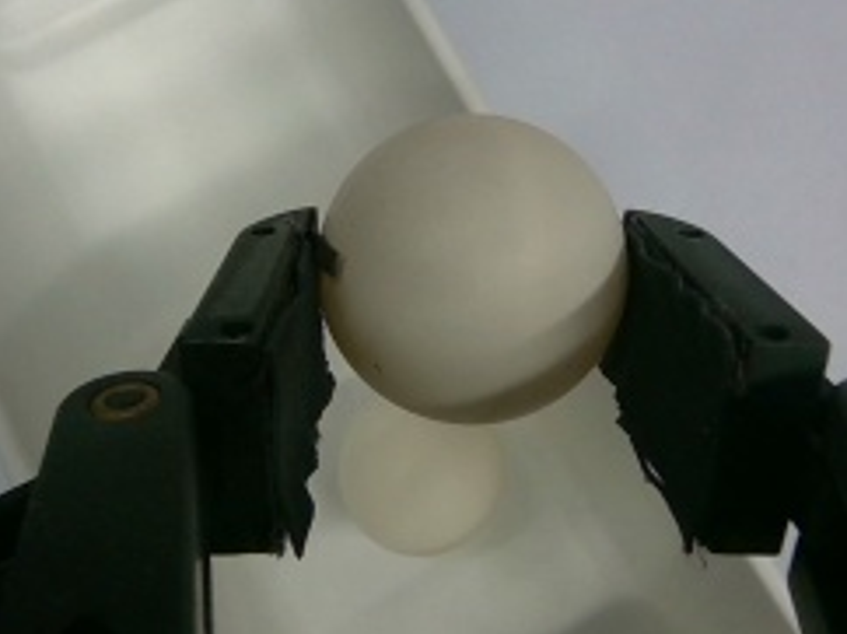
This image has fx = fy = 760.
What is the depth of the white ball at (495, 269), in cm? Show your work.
Physical span ~ 3.7 cm
Edge pixels: (334, 269), (624, 269)
Span in the image = 624 - 334 = 290 px
Depth = focal length * physical span / span in the image = 760 * 3.7 / 290 = 9.7 cm
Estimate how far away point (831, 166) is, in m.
0.226
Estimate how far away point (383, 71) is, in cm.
22.7
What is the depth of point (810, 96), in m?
0.229
